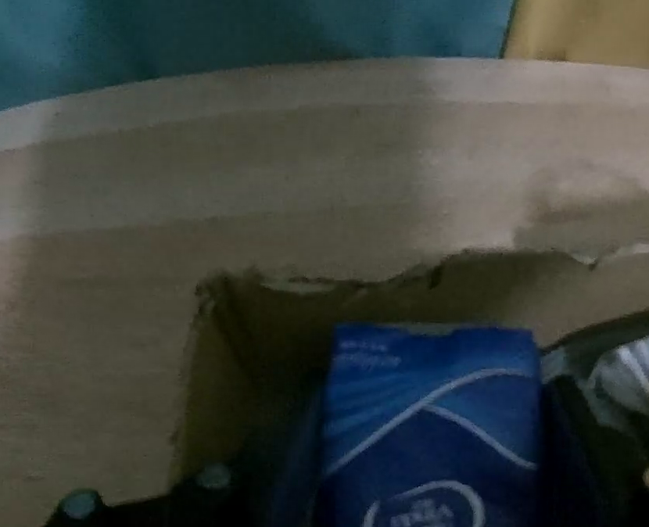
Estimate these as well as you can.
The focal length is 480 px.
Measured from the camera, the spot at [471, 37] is 32.8 cm away.
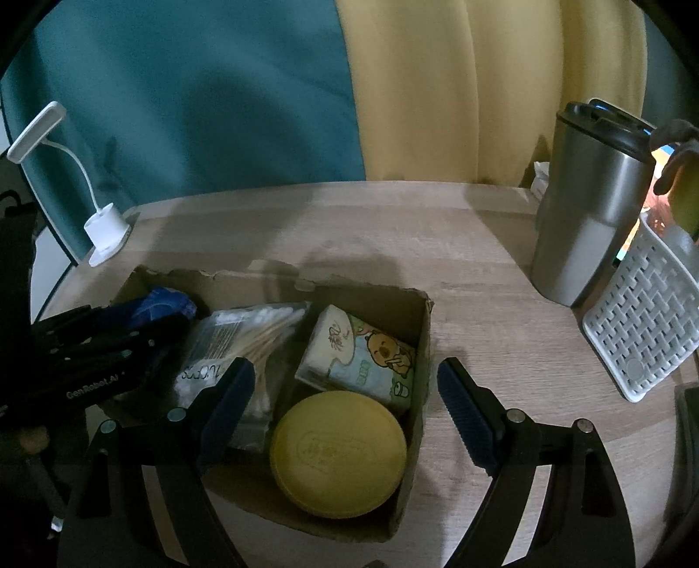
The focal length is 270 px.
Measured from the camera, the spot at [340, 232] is 29.7 cm away.
